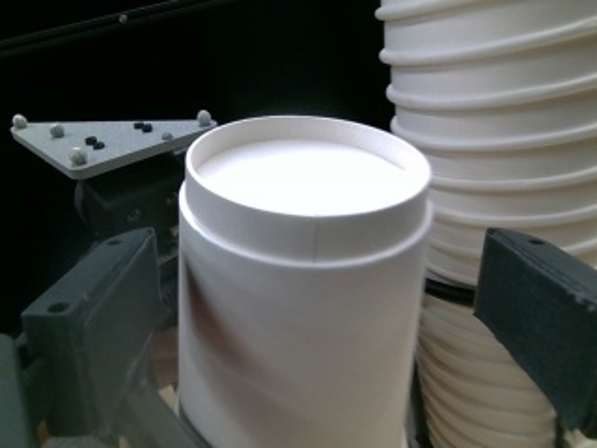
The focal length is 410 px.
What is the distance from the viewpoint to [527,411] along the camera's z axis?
0.173m

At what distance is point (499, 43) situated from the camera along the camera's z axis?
0.387ft

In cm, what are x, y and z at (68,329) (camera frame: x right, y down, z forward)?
(-3.5, 1.6, 5.9)

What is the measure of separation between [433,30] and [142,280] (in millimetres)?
114

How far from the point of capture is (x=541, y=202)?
0.439 ft

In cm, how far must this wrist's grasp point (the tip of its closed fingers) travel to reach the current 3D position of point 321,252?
3.0

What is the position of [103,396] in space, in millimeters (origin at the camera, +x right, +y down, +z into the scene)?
(-33, 29, 66)

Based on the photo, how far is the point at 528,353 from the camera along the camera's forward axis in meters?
0.084

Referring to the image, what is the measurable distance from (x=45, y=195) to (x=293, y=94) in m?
0.811

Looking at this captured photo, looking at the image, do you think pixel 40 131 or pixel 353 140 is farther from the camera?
pixel 40 131

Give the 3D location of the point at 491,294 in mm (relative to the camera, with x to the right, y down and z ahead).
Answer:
(44, 16, 95)

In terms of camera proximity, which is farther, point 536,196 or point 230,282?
point 536,196

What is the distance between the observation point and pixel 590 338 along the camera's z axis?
0.069 m

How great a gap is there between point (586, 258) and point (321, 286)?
11.1 centimetres

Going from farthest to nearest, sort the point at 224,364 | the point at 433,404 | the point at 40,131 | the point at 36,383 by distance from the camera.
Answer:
the point at 433,404
the point at 40,131
the point at 224,364
the point at 36,383

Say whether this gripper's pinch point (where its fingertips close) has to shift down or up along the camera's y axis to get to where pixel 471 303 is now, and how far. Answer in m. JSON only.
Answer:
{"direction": "down", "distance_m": 0.024}

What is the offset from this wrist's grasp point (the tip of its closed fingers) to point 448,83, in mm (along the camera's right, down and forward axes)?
(43, -51, 17)

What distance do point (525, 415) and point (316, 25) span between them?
52.56 inches

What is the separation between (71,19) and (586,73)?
4.034ft

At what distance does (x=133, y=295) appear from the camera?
0.078 m

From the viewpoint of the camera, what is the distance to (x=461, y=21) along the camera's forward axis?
0.123 m

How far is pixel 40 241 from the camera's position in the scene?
1133mm

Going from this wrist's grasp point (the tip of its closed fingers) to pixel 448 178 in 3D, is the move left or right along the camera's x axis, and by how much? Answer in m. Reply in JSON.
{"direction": "right", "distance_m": 0.047}

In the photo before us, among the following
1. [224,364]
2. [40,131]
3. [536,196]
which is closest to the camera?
[224,364]

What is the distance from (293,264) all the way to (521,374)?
0.437 feet

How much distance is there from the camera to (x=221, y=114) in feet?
4.118

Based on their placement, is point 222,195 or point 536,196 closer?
point 222,195
